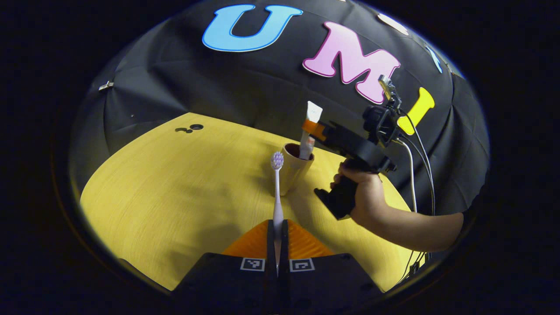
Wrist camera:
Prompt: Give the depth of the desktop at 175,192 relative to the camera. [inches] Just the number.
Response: 8

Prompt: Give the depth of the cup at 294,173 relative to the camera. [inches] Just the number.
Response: 11

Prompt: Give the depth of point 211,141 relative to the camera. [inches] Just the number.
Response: 16

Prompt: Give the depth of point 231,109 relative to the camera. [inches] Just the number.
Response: 20

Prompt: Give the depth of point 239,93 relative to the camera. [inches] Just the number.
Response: 18

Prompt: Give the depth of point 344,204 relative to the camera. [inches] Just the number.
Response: 7

